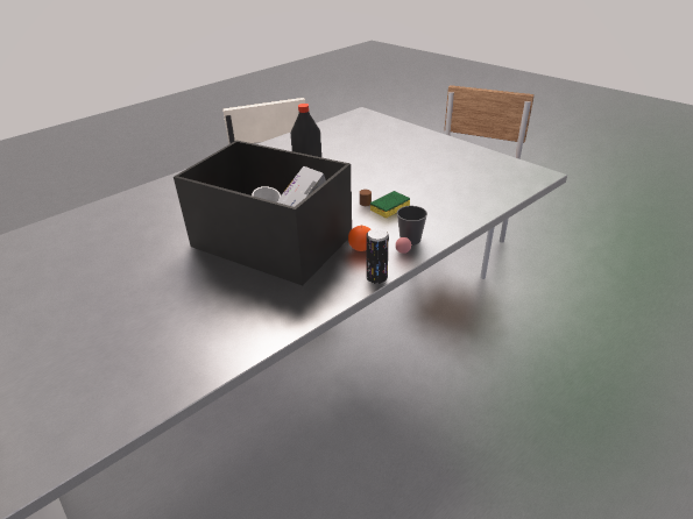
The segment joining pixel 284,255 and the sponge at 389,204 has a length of 1.4 feet.
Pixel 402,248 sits 4.4 feet from the camera.
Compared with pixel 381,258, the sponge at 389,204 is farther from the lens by 1.0 feet.
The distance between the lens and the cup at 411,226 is 4.4 feet.
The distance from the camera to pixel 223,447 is 6.2 feet.
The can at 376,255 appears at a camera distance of 3.9 feet.
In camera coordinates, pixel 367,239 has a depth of 3.9 feet.
